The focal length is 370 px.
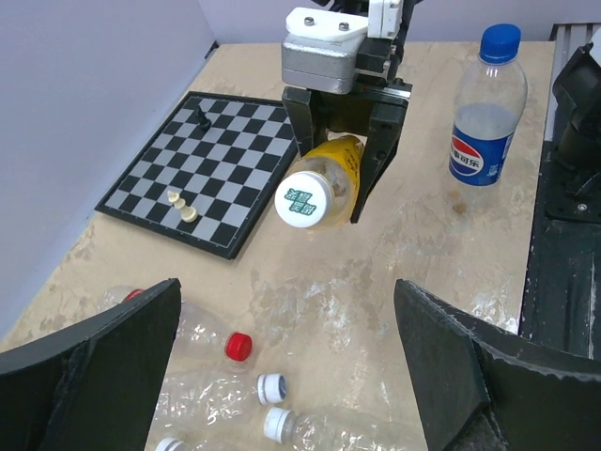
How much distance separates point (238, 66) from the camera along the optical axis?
0.817 meters

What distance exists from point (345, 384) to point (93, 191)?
0.594m

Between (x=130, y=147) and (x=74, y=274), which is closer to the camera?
(x=74, y=274)

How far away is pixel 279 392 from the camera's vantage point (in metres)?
0.389

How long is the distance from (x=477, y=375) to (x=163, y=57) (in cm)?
88.8

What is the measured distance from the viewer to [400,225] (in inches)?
19.71

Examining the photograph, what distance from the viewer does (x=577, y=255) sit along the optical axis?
1.361 feet

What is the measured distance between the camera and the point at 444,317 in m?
0.101

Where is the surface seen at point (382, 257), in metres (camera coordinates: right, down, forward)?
(0.100, 0.039, 0.482)

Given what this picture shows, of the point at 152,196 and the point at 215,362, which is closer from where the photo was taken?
the point at 215,362

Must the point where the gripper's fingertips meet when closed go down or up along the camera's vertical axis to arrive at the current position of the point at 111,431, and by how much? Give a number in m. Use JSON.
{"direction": "down", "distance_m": 0.029}

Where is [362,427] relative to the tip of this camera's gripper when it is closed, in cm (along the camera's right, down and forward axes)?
(6.4, 17.7, 21.9)

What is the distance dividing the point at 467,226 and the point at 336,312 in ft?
0.665

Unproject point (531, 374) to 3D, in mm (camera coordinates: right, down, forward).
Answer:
(38, 24, 60)

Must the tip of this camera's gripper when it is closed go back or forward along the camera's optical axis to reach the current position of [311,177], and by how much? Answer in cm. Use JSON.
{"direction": "forward", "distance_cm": 5.6}

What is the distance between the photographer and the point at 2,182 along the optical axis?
56.4cm

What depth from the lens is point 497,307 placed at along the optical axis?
413mm

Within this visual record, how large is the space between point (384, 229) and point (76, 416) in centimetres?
45.3

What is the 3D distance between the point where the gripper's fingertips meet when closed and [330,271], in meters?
0.347

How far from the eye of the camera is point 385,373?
0.407 meters

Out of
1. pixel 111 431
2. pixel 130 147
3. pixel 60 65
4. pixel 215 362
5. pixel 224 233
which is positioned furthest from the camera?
pixel 130 147

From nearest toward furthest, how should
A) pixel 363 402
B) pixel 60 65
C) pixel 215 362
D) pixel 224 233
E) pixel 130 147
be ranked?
pixel 363 402 < pixel 215 362 < pixel 224 233 < pixel 60 65 < pixel 130 147

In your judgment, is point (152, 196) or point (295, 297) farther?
point (152, 196)

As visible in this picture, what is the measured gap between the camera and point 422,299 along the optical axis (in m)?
0.117

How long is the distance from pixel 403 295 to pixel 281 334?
0.349m

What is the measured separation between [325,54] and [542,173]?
0.413 meters

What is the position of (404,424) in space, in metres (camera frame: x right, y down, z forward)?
(0.101, 0.203, 0.377)
